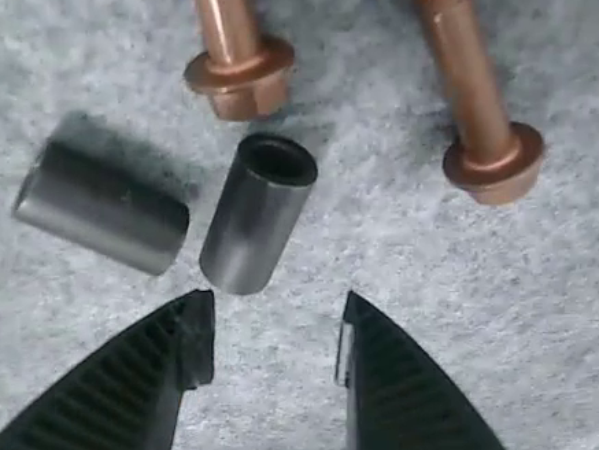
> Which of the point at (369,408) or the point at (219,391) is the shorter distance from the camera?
The point at (369,408)
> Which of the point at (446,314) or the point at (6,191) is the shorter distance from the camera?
The point at (6,191)
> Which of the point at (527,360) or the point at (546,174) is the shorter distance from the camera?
The point at (546,174)
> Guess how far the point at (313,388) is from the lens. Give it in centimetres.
20.6 cm
